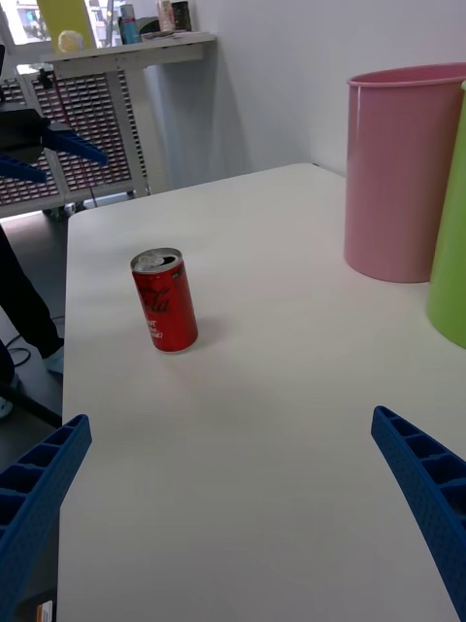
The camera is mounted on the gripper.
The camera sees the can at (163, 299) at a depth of 37 centimeters.
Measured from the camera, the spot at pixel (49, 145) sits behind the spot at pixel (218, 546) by 25 centimeters.
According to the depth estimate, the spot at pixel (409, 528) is 24 centimeters from the camera.
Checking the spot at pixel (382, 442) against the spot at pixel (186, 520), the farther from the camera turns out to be the spot at pixel (186, 520).
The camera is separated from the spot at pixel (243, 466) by 29 centimeters.
